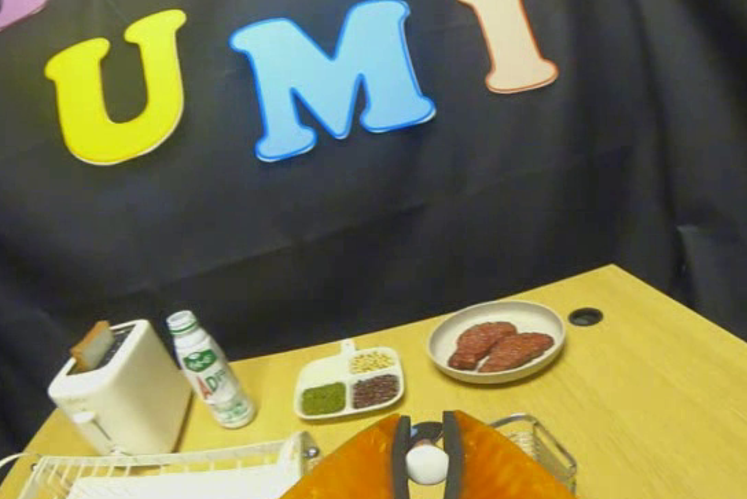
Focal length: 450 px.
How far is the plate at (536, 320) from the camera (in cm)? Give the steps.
Actual size ≈ 19.8 cm
Opposite edges: (429, 351), (565, 334)
Size in the image = √((565 - 429)² + (351 - 334)²) = 137 px
Distance from the camera = focal length × actual size / size in the image = 450 × 19.8 / 137 = 65.0 cm
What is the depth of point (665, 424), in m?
0.390
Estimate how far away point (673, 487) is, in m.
0.300
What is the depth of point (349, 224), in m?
0.848
